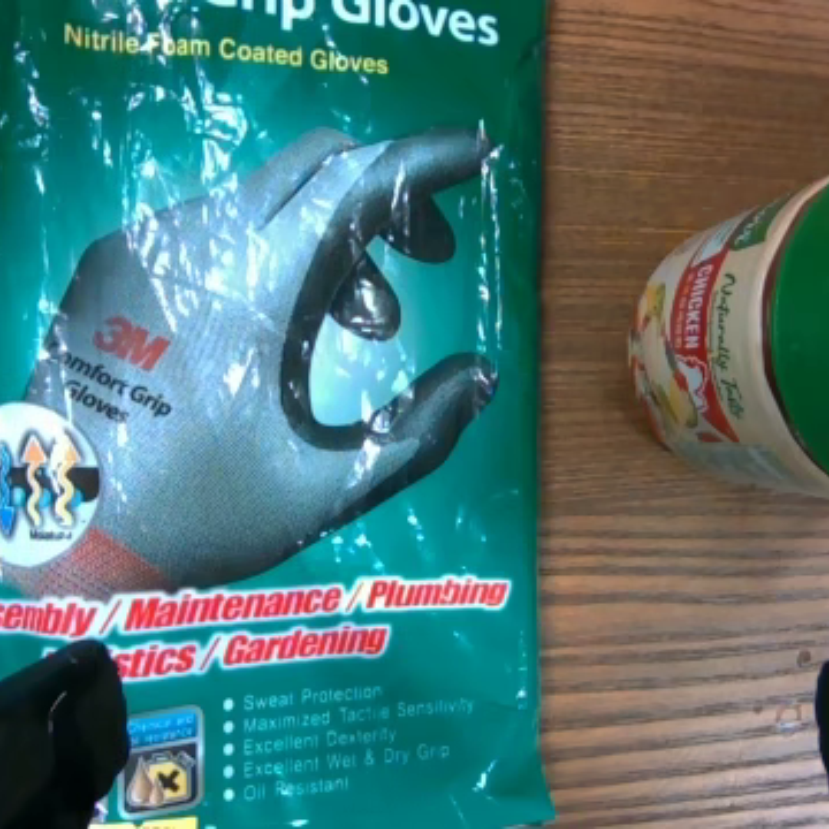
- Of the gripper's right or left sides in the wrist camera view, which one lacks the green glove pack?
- Right.
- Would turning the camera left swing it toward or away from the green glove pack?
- Toward.
